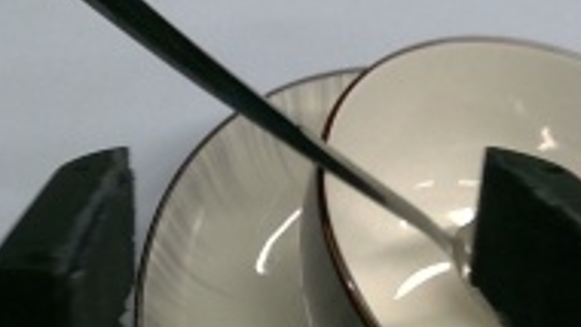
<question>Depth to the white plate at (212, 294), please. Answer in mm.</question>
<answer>About 178mm from the camera.</answer>
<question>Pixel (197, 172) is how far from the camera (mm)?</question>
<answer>It's 184mm away.</answer>
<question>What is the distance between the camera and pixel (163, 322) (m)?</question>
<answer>Maybe 0.159m.</answer>
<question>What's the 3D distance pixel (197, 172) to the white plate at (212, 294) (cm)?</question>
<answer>~3.4cm</answer>
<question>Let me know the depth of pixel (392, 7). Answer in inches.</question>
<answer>12.1in, roughly.</answer>
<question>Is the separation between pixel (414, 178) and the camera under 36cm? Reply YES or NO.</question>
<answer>YES</answer>
